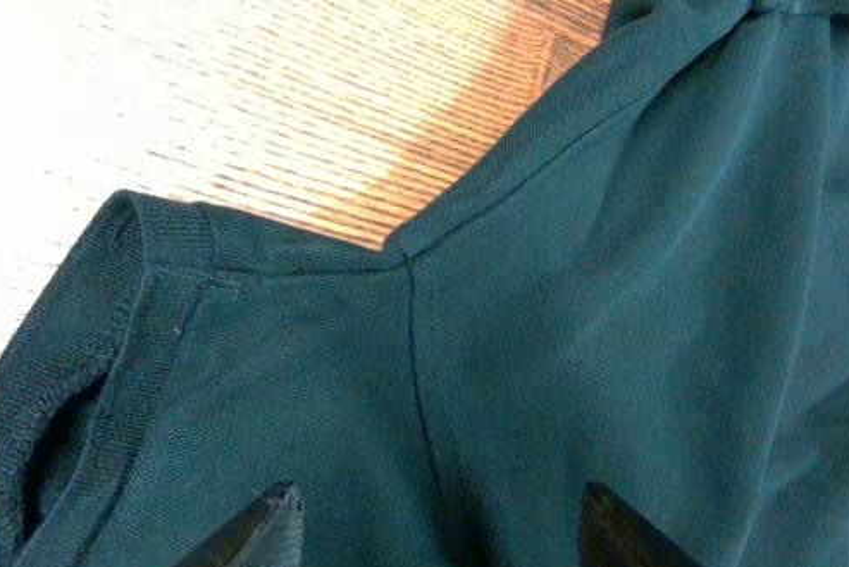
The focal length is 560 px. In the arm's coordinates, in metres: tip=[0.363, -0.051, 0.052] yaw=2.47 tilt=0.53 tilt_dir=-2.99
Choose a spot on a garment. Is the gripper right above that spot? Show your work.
Garment: pixel (672, 316)
Where the gripper would land: (358, 417)
Offset right in the picture ≈ 0.106 m
Offset up in the picture ≈ 0.026 m
Picture right, in the arm's axes = (cos(yaw), sin(yaw)) = (cos(2.47), sin(2.47)) = (-0.783, 0.622)
Picture up, in the arm's axes = (-sin(yaw), cos(yaw)) = (-0.622, -0.783)
Move = offset right × picture right + offset up × picture up = 0.106 × (-0.783, 0.622) + 0.026 × (-0.622, -0.783) = (-0.099, 0.046) m
Goal = tip + move = (0.363, -0.051) + (-0.099, 0.046) = (0.264, -0.005) m
Distance to move = √((-0.099)² + 0.046²) = 0.109 m
Lined up (within 0.02 m)? 0.109 ≥ 0.02, so no
